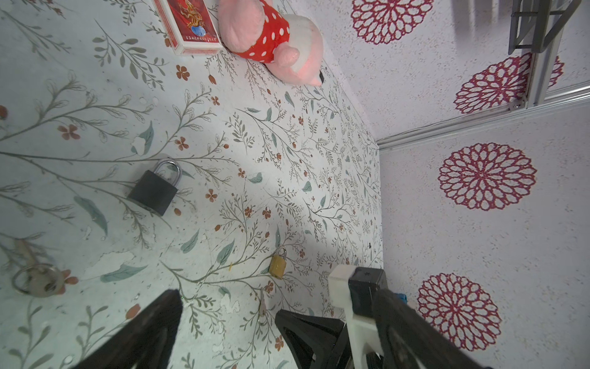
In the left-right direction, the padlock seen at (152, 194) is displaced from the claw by 4.4 inches to the left.
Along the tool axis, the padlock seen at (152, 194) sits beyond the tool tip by 4.1 inches.
